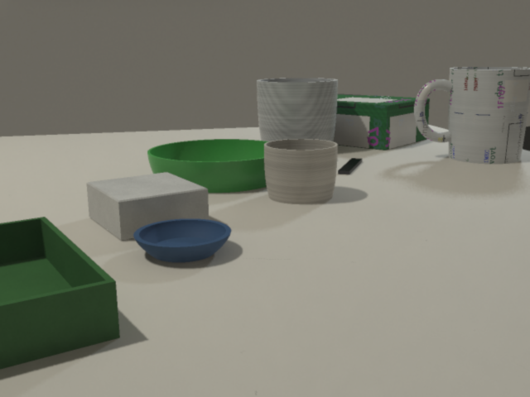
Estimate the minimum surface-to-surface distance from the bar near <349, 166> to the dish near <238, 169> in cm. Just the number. 4.8
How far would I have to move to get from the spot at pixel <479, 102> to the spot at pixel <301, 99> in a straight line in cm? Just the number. 16.4
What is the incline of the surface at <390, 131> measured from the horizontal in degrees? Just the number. 90
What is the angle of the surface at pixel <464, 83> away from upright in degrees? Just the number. 2
